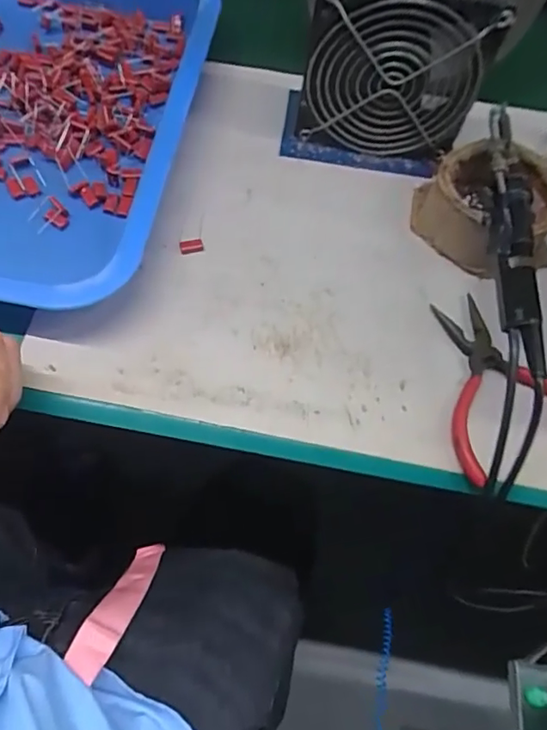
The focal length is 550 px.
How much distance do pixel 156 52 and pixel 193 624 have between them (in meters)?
0.476

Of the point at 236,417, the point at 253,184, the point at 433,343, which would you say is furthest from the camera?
the point at 253,184

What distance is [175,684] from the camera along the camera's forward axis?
0.415 meters

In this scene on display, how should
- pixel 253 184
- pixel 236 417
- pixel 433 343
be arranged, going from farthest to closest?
pixel 253 184 > pixel 433 343 > pixel 236 417

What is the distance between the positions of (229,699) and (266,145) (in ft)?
1.448

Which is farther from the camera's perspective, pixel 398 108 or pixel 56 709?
pixel 398 108

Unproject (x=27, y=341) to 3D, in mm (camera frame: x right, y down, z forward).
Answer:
(-156, -15, 341)

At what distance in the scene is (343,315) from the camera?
375 millimetres

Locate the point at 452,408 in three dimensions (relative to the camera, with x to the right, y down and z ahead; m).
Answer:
(0.113, 0.028, 0.354)

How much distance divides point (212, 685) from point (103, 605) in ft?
0.358

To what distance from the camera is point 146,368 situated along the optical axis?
344mm

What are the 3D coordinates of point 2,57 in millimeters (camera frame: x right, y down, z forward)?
(-212, -240, 421)

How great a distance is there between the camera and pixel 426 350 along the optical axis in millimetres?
370

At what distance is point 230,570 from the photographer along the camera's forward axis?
1.682ft

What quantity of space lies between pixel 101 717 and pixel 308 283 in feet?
1.078

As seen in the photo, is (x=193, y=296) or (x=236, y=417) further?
(x=193, y=296)

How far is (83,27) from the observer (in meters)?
0.449

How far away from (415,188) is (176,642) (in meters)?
0.402

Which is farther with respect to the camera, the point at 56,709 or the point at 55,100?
the point at 55,100

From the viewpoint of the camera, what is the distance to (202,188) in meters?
0.409

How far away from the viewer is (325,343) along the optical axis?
36.5 centimetres

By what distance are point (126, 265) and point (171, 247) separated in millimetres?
59

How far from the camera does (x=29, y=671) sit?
355 mm
